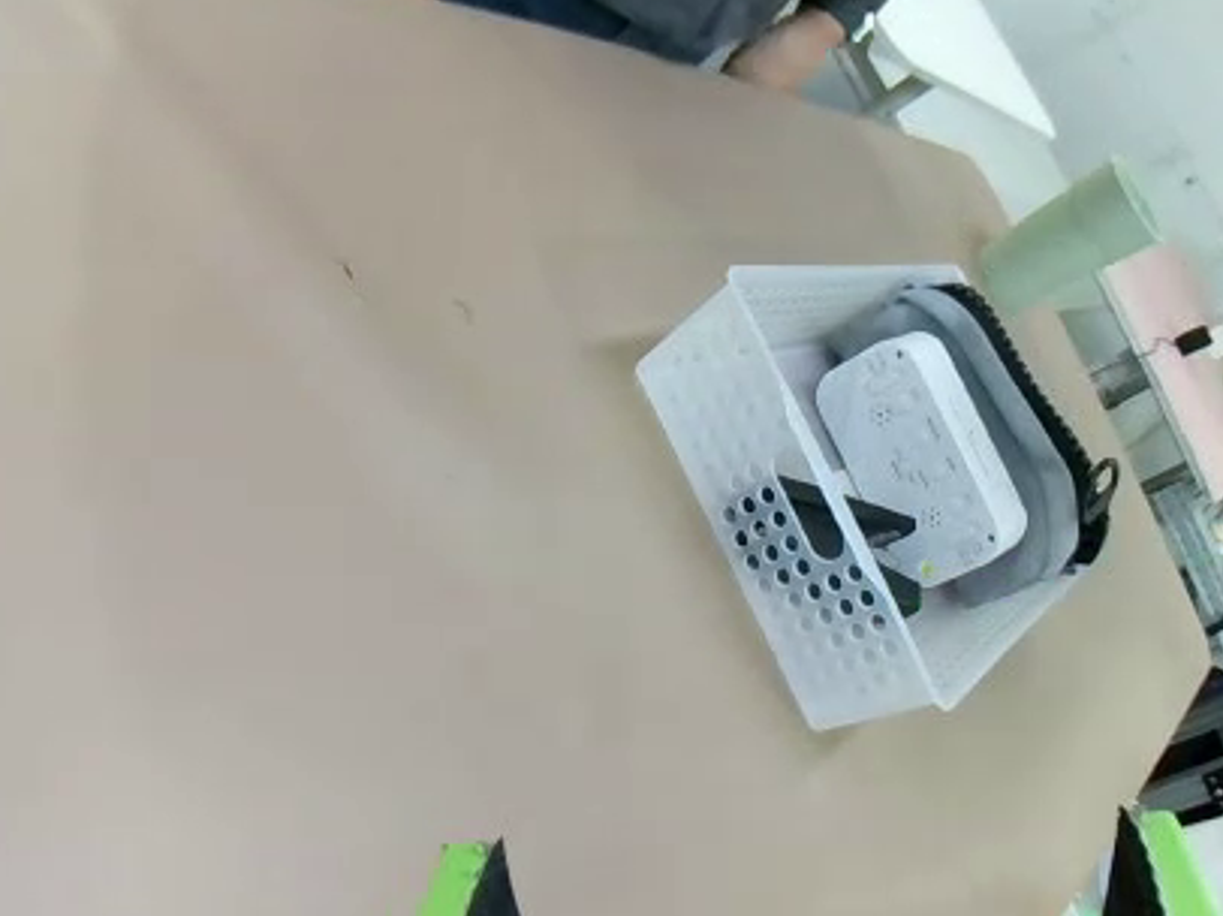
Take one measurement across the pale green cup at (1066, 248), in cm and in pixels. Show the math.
Actual size ≈ 7.9 cm
Edge pixels: (1043, 206), (1086, 282)
Apparent size = √((1086 − 1043)² + (282 − 206)²) = 87 px
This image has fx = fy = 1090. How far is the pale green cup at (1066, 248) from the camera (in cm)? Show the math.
Depth = focal length × actual size ÷ apparent size = 1090 × 7.9 ÷ 87 = 99.0 cm
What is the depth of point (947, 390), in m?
0.587
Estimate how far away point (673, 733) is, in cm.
43.5
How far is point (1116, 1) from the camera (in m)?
2.562
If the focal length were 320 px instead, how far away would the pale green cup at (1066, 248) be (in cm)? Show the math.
Depth = focal length × actual size ÷ apparent size = 320 × 7.9 ÷ 87 = 29.1 cm
